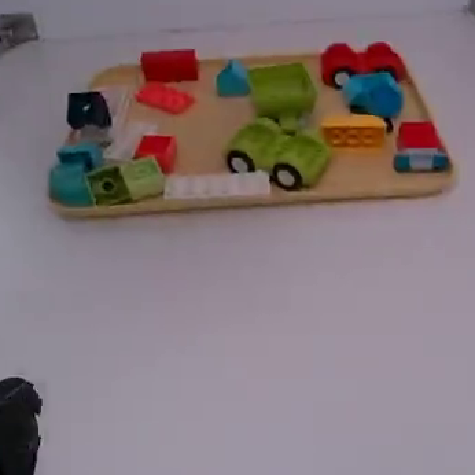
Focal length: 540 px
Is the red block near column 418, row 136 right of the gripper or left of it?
right
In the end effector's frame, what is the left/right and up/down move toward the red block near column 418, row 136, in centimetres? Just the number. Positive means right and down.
11.7, 9.0
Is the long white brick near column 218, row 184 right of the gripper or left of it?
left
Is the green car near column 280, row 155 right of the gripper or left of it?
left
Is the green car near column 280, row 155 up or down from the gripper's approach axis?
down
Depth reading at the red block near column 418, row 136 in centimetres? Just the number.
51.6
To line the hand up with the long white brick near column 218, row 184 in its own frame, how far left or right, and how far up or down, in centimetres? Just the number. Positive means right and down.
-6.9, 12.1
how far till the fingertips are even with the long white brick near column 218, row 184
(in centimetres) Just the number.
38.1
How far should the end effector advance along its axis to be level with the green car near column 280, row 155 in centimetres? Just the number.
39.4
